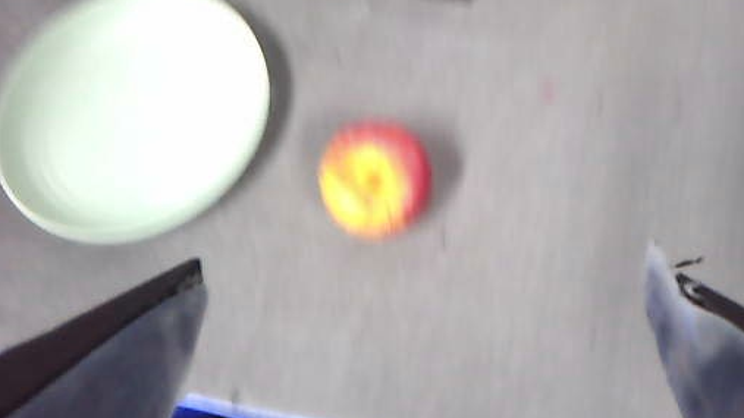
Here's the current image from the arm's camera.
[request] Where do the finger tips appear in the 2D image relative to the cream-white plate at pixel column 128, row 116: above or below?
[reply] below
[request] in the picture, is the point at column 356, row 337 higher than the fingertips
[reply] no
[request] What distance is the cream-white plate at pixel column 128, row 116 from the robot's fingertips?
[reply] 42.3 cm
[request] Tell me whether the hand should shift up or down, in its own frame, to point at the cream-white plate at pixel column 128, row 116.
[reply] down
